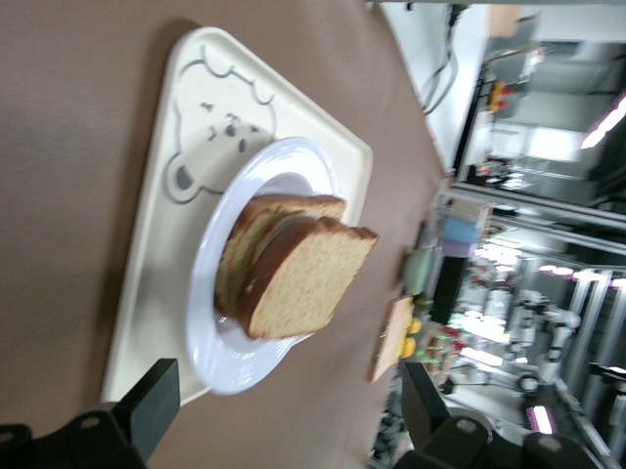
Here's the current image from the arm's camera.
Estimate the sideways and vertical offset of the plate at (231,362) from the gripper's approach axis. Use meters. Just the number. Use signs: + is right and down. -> -0.060, 0.052
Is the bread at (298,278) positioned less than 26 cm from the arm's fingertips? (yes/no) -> Yes.
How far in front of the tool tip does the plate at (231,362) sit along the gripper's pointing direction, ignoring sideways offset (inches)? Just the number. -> 5.6
